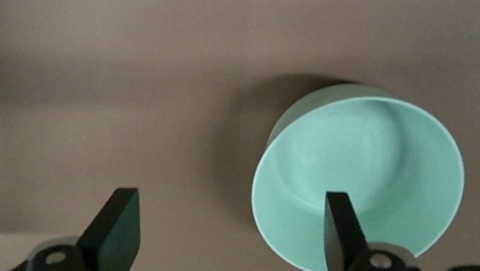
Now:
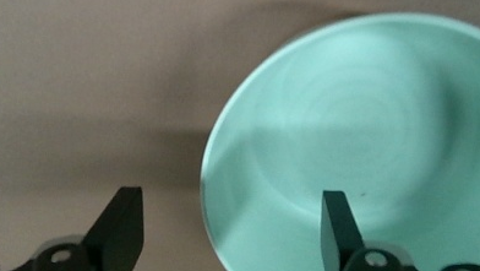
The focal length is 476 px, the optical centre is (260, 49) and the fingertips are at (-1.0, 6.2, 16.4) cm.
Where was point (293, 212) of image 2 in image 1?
[303, 205]
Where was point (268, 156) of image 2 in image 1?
[285, 168]
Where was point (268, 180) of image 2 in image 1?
[286, 184]
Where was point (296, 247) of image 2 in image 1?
[306, 228]
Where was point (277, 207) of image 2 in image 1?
[292, 202]
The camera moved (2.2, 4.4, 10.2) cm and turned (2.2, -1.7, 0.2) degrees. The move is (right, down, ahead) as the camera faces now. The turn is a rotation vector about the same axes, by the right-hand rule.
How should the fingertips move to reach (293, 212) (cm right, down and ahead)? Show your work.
Same point in image 1: (303, 205)
Lens distortion: small, but the shift is too small to rely on once the turn is undone
Depth by eye ≈ 20.0 cm
Right of the camera = (x - centre x) × depth / focal length = (293 - 260) × 20.0 / 476 = 1.4 cm
Down from the camera = (y - centre y) × depth / focal length = (212 - 49) × 20.0 / 476 = 6.8 cm
Offset = (right, down, depth) - fingertips = (1.4, 6.8, 20.0) - (-1.0, 6.2, 16.4) = (2.4, 0.6, 3.6) cm
Between the fingers? no
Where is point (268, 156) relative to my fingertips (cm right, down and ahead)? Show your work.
Same point in image 1: (285, 168)
Lens distortion: small
With the camera's turn undone = (285, 168) rotated by (-2.2, 1.7, -0.2) degrees = (300, 188)
Disparity in x = 300 - 268 = 32 px
Pixels from centre = 300 - 260 = 40 px
Depth = (focal length × move right - pixels from centre × move ahead) / disparity = (476 × 2.2 - 40 × 10.2) / 32 = (1047.2 - 408) / 32 = 639.2 / 32 = 20.0 cm
Right of the camera = (x - centre x) × depth / focal length = (268 - 260) × 20.0 / 476 = 0.3 cm
Down from the camera = (y - centre y) × depth / focal length = (156 - 49) × 20.0 / 476 = 4.5 cm
Offset = (right, down, depth) - fingertips = (0.3, 4.5, 20.0) - (-1.0, 6.2, 16.4) = (1.3, -1.7, 3.6) cm
Between the fingers? no
